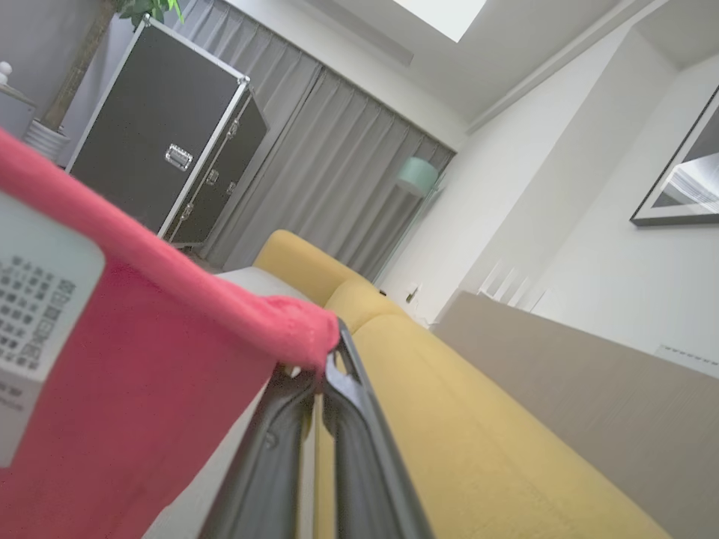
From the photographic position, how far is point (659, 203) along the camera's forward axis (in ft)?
4.10

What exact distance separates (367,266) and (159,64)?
2.17 m

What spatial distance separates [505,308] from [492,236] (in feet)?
1.58

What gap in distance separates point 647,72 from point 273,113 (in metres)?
2.59

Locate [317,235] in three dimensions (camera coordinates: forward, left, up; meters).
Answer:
(3.372, 0.381, 0.308)

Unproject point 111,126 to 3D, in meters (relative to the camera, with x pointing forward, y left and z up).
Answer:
(2.096, 1.474, 0.859)

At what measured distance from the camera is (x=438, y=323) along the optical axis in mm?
1588

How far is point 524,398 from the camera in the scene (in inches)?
34.96

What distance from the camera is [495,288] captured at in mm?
1564

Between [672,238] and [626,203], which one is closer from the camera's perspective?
[672,238]

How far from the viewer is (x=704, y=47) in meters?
1.50

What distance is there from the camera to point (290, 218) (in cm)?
333.4

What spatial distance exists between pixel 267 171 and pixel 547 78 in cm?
214.6

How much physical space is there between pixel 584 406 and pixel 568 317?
26.69 inches

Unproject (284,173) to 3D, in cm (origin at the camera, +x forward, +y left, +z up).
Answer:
(331.2, 66.8, 85.6)

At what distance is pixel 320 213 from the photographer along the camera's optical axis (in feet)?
11.04

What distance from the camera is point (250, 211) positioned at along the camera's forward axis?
329.6 centimetres

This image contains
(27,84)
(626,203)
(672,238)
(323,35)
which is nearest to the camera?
(672,238)

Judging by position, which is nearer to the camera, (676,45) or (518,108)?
(676,45)

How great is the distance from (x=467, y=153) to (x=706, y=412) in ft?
8.98

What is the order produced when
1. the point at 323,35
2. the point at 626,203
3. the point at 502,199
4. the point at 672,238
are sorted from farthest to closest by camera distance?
1. the point at 323,35
2. the point at 502,199
3. the point at 626,203
4. the point at 672,238

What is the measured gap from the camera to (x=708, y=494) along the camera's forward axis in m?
0.48

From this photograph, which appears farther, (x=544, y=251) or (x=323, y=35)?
(x=323, y=35)
